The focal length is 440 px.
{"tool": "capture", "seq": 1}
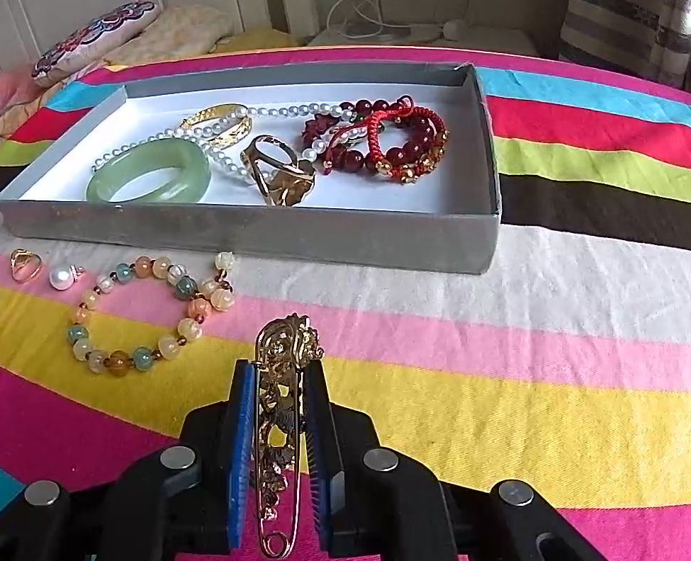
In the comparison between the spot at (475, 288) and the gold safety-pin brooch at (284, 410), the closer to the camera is the gold safety-pin brooch at (284, 410).
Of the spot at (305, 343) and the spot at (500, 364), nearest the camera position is the spot at (305, 343).
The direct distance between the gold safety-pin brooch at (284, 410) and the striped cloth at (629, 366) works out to 5.2 inches.
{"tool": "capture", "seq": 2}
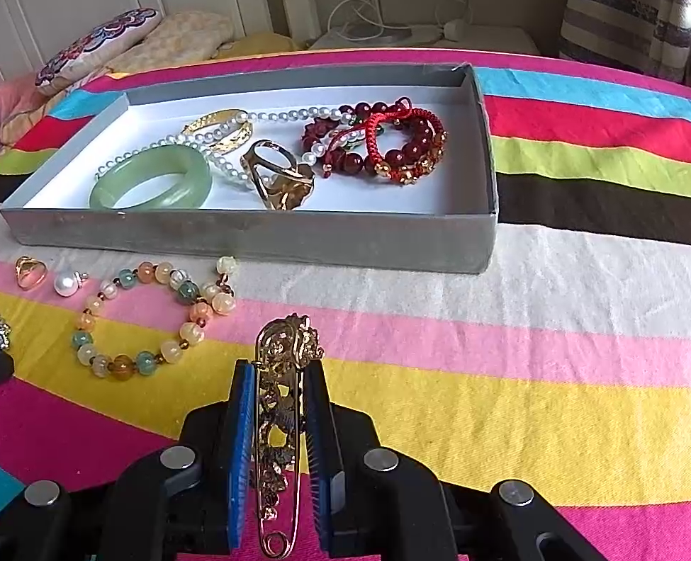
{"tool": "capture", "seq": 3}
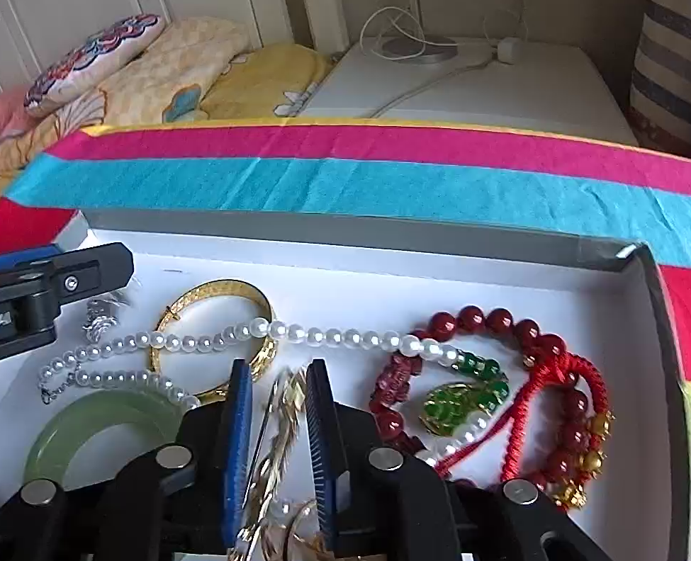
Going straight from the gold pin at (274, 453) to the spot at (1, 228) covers 12.3 inches.
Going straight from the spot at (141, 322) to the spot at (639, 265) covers 8.7 inches.
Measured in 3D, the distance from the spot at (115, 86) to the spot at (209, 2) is 13.8 inches.
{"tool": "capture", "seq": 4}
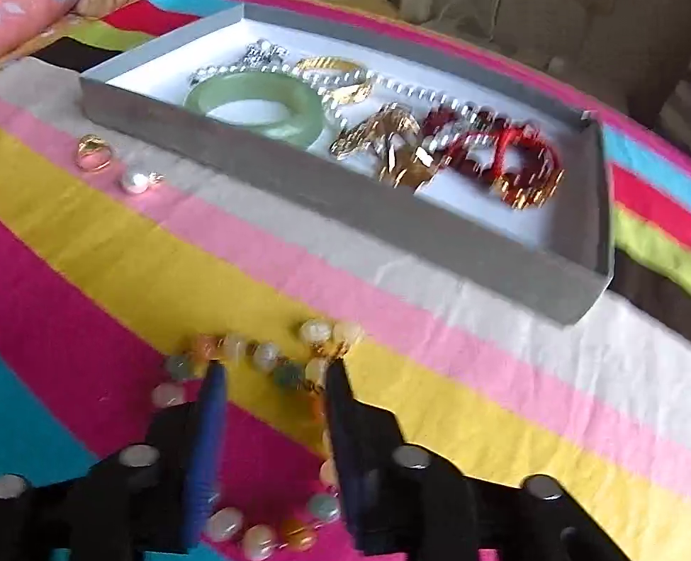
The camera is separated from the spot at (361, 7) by 33.9 inches.
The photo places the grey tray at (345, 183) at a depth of 6.7 inches.
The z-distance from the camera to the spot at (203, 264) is 6.5 inches.
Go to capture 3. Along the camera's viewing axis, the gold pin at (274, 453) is 5.4 inches out.
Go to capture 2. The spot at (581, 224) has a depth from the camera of 7.6 inches.
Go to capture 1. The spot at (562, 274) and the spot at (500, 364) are 2.2 inches apart.
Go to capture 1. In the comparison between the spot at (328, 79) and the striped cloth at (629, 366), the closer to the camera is the striped cloth at (629, 366).
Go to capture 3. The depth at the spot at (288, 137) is 11.5 inches.
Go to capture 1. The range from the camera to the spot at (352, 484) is 2.9 inches.
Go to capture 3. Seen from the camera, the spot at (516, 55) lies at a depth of 26.6 inches.
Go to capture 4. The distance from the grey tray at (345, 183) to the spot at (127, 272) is 3.7 inches.
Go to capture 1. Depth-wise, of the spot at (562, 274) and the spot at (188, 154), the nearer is the spot at (562, 274).
